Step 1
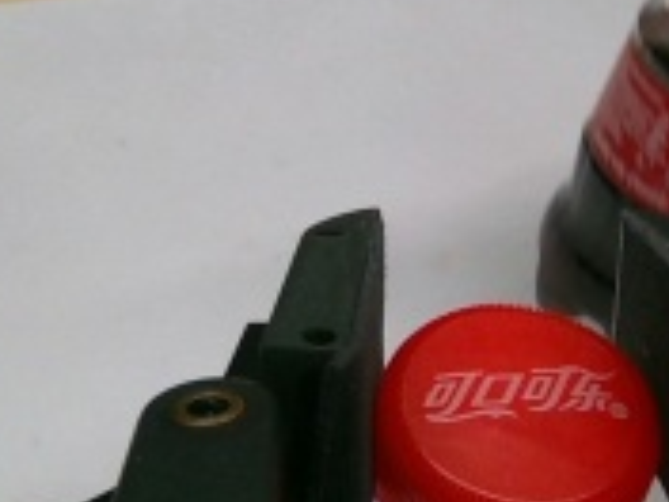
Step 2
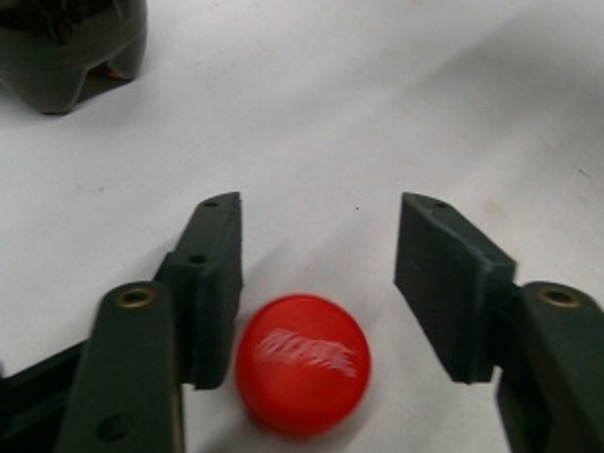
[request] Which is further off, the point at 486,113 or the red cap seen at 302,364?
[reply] The point at 486,113 lies farther out.
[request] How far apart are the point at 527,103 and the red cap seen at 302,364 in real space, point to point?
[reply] Roughly 151 mm.
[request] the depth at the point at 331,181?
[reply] About 137 mm.
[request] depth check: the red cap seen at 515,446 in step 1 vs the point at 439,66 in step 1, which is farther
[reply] The point at 439,66 in step 1, I'd say.
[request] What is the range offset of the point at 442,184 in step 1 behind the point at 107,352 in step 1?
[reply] The point at 442,184 in step 1 sits 79 mm further back.
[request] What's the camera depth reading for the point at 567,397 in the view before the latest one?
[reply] Depth: 92 mm.
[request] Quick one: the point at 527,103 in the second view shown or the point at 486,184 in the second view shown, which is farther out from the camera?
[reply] My answer is the point at 527,103 in the second view shown.
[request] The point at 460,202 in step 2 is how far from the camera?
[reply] It's 143 mm away.
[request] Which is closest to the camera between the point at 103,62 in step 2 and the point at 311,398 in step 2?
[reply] The point at 311,398 in step 2 is nearer the lens.
